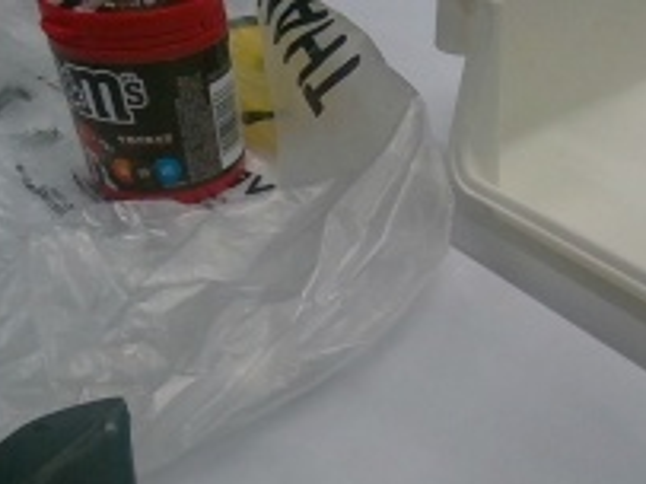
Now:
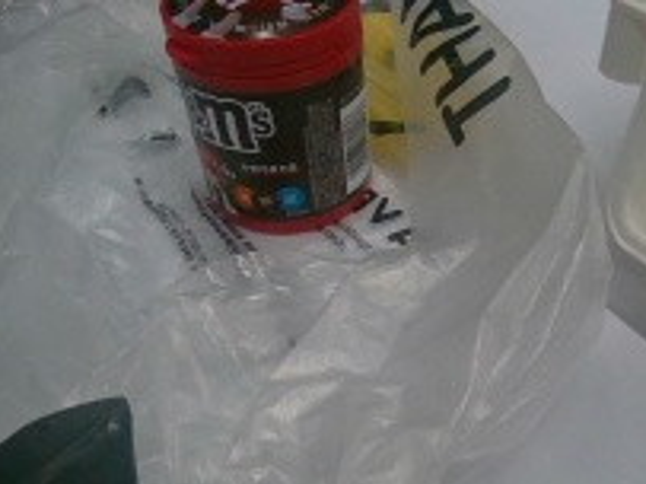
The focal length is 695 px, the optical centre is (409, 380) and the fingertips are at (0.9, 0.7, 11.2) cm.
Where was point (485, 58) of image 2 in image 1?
[338, 42]
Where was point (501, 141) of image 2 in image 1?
[353, 106]
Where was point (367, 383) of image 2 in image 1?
[231, 285]
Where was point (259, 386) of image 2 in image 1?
[131, 292]
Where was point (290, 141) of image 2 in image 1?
[162, 112]
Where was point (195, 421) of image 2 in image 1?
[72, 329]
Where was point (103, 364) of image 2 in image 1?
out of view
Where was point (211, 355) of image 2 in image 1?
[88, 276]
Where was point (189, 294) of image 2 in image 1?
[66, 224]
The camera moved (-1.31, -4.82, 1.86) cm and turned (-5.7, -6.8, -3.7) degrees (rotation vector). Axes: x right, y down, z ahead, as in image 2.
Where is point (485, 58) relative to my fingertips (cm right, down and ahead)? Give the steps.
Match in image 1: (338, 42)
Lens distortion: small
With the camera's turn undone = (338, 42) rotated by (5.7, 6.8, 3.7) degrees = (444, -48)
Parallax in y = -48 − 58 = -106 px
Pixels from centre = -48 − 380 = -428 px
Depth = (focal length × move down − pixels from centre × move ahead) ÷ parallax = (695 × (-4.82) − (-428) × 1.86) ÷ (-106) = (-3349.9 − (-796.08)) ÷ (-106) = -2553.82 ÷ (-106) = 24.1 cm
Right of the camera = (x − centre x) × depth ÷ focal length = (485 − 409) × 24.1 ÷ 695 = 2.6 cm
Down from the camera = (y − centre y) × depth ÷ focal length = (58 − 380) × 24.1 ÷ 695 = -11.2 cm
Offset = (right, down, depth) − fingertips = (2.6, -11.2, 24.1) − (0.9, 0.7, 11.2) = (1.7, -11.9, 12.9) cm
Between the fingers? no
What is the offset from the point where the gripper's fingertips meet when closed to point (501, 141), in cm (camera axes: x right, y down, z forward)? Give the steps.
Match in image 1: (353, 106)
Lens distortion: small
With the camera's turn undone = (353, 106) rotated by (5.7, 6.8, 3.7) degrees = (456, 22)
Parallax in y = 22 − 141 = -119 px
Pixels from centre = 22 − 380 = -358 px
Depth = (focal length × move down − pixels from centre × move ahead) ÷ parallax = (695 × (-4.82) − (-358) × 1.86) ÷ (-119) = (-3349.9 − (-665.88)) ÷ (-119) = -2684.02 ÷ (-119) = 22.6 cm
Right of the camera = (x − centre x) × depth ÷ focal length = (501 − 409) × 22.6 ÷ 695 = 3.0 cm
Down from the camera = (y − centre y) × depth ÷ focal length = (141 − 380) × 22.6 ÷ 695 = -7.8 cm
Offset = (right, down, depth) − fingertips = (3.0, -7.8, 22.6) − (0.9, 0.7, 11.2) = (2.1, -8.5, 11.4) cm
Between the fingers? no
